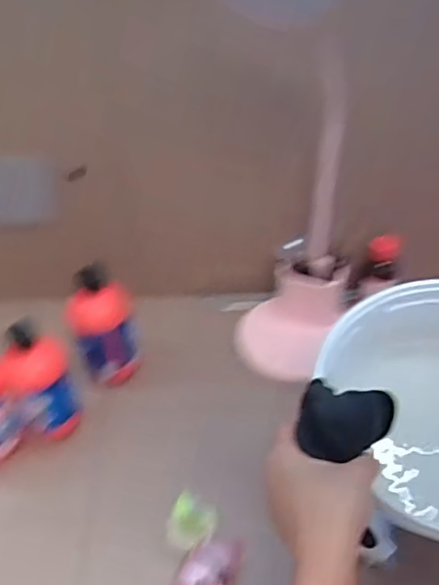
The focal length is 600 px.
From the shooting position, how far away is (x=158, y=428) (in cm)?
72.6

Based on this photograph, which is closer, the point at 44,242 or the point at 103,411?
the point at 103,411

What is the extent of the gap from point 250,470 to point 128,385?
0.615 feet

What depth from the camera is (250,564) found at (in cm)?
57.4

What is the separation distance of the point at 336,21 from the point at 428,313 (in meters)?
0.268

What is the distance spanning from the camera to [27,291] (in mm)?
881

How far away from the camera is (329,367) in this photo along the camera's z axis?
22.93 inches

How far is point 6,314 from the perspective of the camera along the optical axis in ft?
2.976

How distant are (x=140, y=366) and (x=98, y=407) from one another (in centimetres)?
7.4

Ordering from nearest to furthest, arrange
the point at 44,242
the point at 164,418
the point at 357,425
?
the point at 357,425 < the point at 164,418 < the point at 44,242

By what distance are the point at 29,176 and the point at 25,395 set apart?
0.272 metres

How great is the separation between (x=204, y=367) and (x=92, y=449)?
0.174m

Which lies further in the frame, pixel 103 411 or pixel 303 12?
pixel 103 411

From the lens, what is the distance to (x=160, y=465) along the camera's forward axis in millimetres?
706

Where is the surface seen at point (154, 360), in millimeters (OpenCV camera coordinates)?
(-83, 87, 752)

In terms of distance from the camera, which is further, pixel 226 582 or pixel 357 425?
pixel 226 582

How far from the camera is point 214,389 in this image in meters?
0.747

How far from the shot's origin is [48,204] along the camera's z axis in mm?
776

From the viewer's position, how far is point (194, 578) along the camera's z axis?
525 millimetres

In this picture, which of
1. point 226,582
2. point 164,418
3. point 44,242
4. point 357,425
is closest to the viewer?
point 357,425

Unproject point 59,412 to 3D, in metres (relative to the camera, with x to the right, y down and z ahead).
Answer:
(-0.184, 0.138, 0.669)

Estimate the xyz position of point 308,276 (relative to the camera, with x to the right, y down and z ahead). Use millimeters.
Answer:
(110, -16, 780)

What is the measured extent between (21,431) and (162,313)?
240 mm
